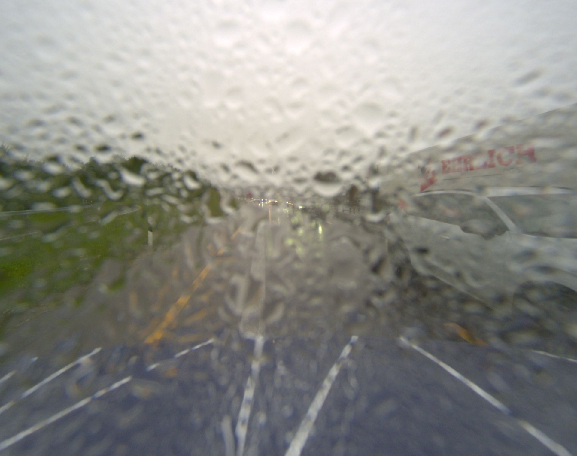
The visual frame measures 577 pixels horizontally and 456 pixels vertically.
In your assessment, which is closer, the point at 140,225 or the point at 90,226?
the point at 90,226

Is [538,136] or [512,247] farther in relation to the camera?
[538,136]

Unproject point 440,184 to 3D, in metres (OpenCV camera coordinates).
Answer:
(7.50, -2.25, 14.38)

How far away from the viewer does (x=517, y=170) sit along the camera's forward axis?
10175 mm

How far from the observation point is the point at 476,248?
3416 millimetres

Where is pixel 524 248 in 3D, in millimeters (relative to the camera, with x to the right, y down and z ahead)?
(2544, 205, 3292)

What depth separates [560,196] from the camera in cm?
890

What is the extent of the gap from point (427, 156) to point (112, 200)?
71215 mm

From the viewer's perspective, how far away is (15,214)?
18540 mm

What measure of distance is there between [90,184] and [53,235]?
72.8m

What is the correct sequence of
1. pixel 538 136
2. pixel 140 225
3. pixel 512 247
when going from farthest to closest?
pixel 140 225, pixel 538 136, pixel 512 247

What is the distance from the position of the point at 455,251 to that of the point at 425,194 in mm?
13387

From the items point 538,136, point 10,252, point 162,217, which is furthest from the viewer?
point 162,217

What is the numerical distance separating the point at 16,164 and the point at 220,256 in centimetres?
2975

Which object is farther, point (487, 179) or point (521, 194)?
point (487, 179)

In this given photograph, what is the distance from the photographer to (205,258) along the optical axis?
299 inches

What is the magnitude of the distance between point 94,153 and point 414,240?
9151 centimetres

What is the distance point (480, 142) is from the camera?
11635mm

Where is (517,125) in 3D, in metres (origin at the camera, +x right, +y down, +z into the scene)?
(7.76, -3.56, 9.87)

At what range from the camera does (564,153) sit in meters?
8.66

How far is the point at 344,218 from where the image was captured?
1753cm

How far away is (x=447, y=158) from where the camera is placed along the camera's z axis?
13566 millimetres

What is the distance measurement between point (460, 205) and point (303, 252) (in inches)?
185
